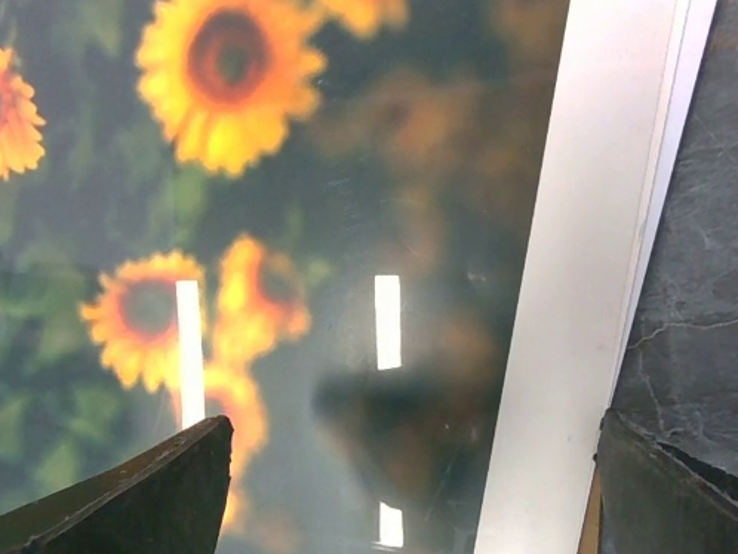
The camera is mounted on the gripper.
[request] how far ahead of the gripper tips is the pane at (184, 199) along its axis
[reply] 6.8 cm
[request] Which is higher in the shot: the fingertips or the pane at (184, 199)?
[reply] the pane at (184, 199)
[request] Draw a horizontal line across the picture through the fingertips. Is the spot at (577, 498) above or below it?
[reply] below
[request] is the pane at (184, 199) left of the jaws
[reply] yes
